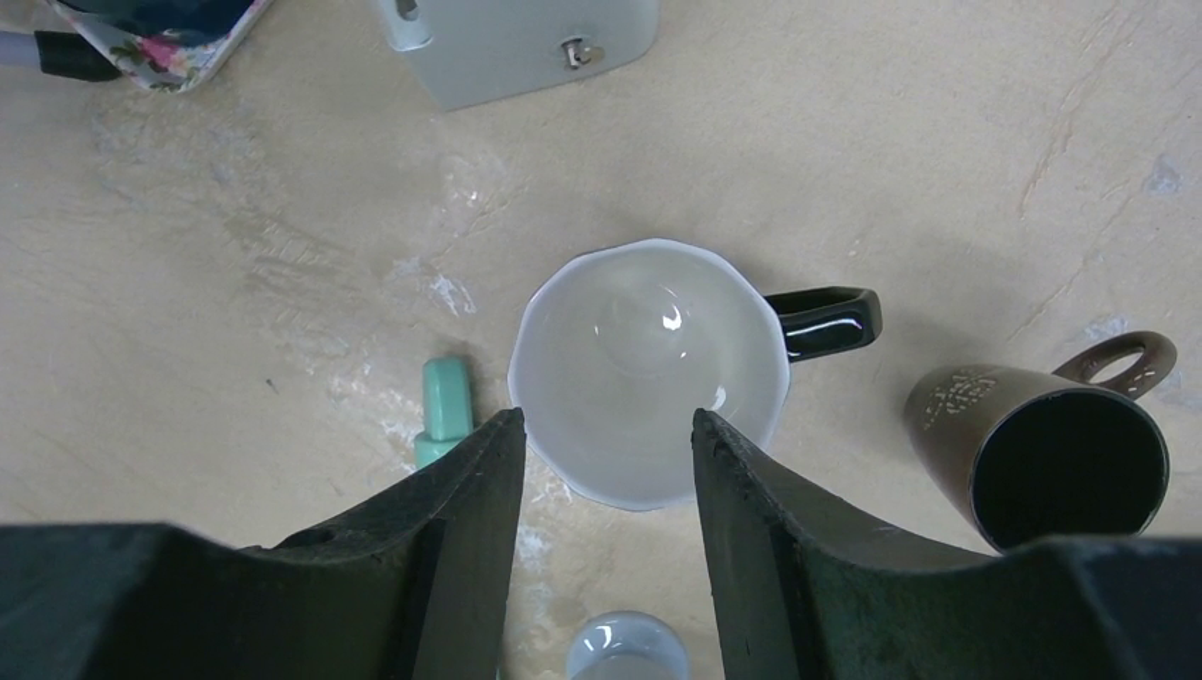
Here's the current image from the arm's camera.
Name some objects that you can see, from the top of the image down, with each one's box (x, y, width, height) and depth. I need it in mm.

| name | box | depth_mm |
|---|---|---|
| brown mug | [904, 332, 272, 219] | 264 |
| teal marker | [414, 357, 61, 112] | 281 |

